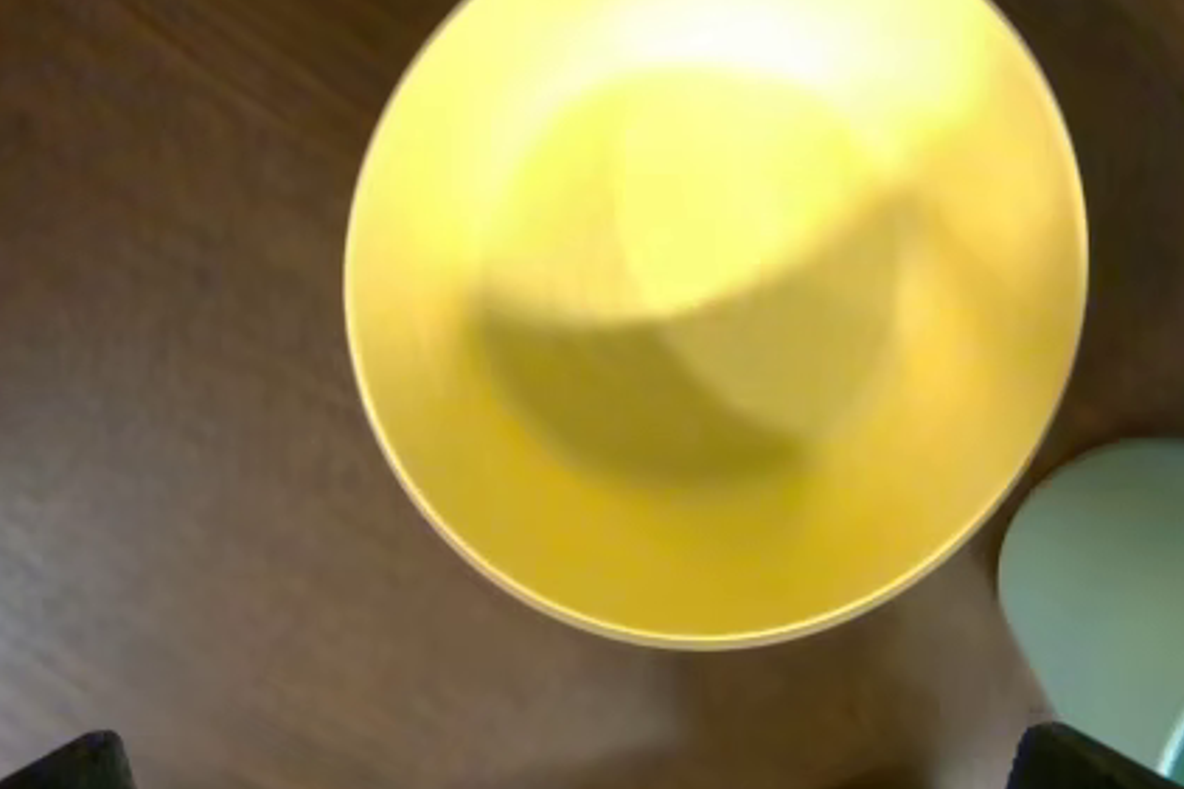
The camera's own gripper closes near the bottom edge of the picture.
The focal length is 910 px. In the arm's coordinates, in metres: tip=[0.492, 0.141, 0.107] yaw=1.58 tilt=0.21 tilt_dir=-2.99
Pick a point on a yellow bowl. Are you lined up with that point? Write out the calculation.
Yellow bowl: pixel (714, 259)
Where the gripper would land: (595, 494)
Gap right in the picture ≈ 0.024 m
Gap up in the picture ≈ 0.049 m
Picture right, in the arm's axes = (cos(yaw), sin(yaw)) = (cos(1.58), sin(1.58)) = (-0.009, 1.000)
Picture up, in the arm's axes = (-sin(yaw), cos(yaw)) = (-1.000, -0.009)
Move = gap right × picture right + gap up × picture up = 0.024 × (-0.009, 1.000) + 0.049 × (-1.000, -0.009) = (-0.049, 0.024) m
Goal = tip + move = (0.492, 0.141) + (-0.049, 0.024) = (0.443, 0.165) m
Distance to move = √((-0.049)² + 0.024²) = 0.055 m
Lined up (within 0.02 m)? 0.055 ≥ 0.02, so no
